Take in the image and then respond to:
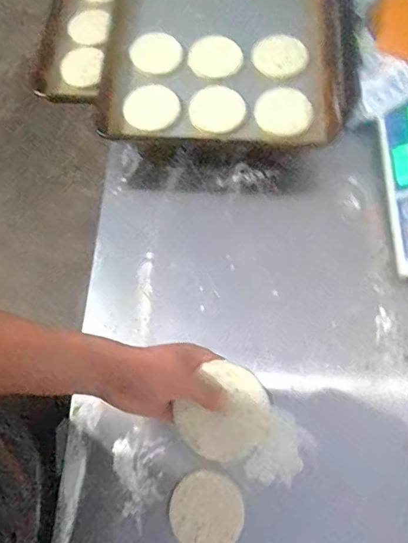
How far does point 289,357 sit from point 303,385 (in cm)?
4.4

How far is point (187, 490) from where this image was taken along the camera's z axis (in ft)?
2.13

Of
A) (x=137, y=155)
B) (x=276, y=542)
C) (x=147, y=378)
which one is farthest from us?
(x=137, y=155)

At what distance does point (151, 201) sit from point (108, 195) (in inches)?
3.08

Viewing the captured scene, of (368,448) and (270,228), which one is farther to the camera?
(270,228)

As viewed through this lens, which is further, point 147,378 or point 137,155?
point 137,155

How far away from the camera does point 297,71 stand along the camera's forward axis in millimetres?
830

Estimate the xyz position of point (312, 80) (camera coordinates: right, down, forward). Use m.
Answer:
(0.200, -0.352, 0.828)

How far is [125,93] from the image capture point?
799 millimetres

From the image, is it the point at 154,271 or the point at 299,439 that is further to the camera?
the point at 154,271

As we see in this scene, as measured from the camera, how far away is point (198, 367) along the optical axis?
1.580 feet

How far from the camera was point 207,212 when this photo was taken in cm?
78.3

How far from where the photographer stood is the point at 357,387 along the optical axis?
70.0 cm

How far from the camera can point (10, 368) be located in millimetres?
426

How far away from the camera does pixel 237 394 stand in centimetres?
47.7

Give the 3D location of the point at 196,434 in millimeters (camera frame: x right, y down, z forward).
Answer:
(-8, 166, 490)

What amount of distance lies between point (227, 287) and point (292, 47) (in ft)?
1.53

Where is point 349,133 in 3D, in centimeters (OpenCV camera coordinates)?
(25.7, -24.4, 80.0)

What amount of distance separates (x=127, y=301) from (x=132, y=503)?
0.921 ft

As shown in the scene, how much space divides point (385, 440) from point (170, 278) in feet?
1.28

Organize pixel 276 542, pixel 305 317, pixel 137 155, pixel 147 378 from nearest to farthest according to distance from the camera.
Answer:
pixel 147 378
pixel 276 542
pixel 305 317
pixel 137 155

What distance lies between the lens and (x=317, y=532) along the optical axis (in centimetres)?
64.4

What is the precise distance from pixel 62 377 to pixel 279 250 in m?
0.42
